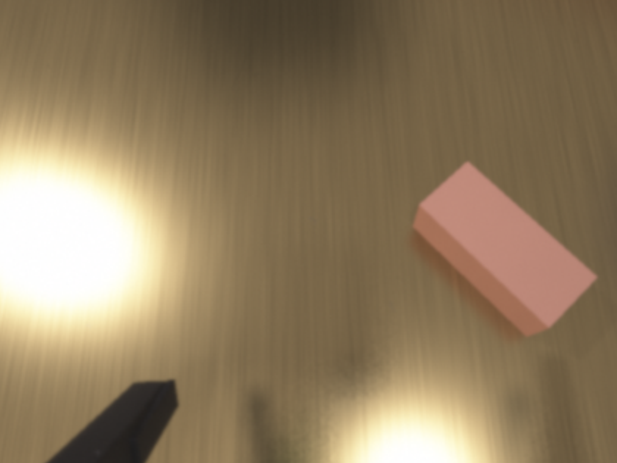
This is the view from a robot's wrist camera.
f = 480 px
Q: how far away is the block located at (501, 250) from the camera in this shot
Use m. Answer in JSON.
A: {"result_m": 0.146}
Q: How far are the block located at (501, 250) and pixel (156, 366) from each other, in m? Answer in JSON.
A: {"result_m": 0.120}
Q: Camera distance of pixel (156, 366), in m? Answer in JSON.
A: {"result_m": 0.167}
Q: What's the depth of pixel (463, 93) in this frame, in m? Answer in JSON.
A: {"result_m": 0.190}
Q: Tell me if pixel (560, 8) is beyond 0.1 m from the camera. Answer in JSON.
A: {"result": true}
